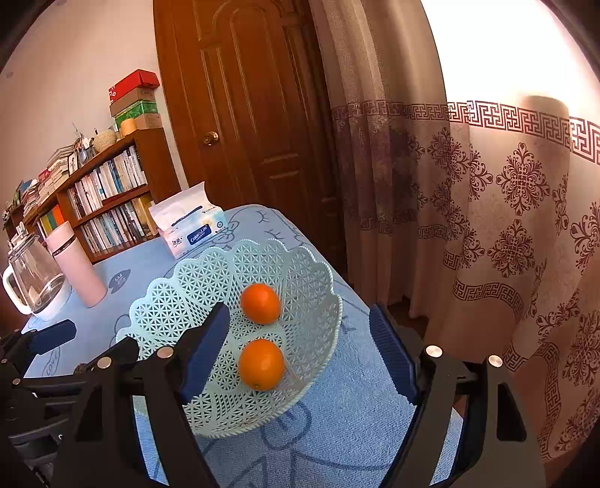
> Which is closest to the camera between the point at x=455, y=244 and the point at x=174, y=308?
point at x=174, y=308
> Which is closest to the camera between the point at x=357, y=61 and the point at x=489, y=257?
point at x=489, y=257
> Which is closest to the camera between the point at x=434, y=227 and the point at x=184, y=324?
point at x=184, y=324
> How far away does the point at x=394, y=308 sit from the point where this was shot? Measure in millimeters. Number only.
981
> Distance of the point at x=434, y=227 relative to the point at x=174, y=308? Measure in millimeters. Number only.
772
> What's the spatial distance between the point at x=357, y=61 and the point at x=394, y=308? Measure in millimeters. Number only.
1005
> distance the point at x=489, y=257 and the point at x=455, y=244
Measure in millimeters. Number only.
148
